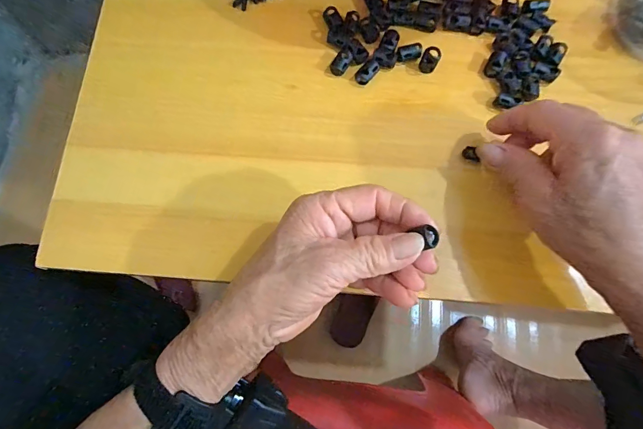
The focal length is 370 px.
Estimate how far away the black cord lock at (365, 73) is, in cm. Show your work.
Edge pixels: (356, 82), (377, 60)
Physical span ≈ 2.6 cm
Span in the image = sqrt((377 - 356)^2 + (82 - 60)^2) = 30 px
Distance = focal length * physical span / span in the image = 370 * 2.6 / 30 = 32.1 cm
